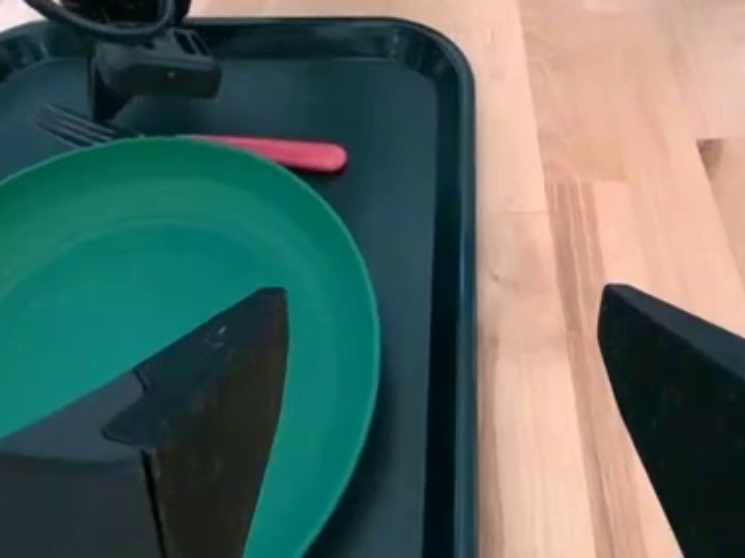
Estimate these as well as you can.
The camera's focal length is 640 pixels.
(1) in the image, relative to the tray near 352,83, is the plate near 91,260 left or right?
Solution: left
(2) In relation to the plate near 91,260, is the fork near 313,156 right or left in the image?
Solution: right
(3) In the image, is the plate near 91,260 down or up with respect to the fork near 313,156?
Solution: down
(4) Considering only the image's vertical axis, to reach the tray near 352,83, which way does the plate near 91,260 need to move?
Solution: up
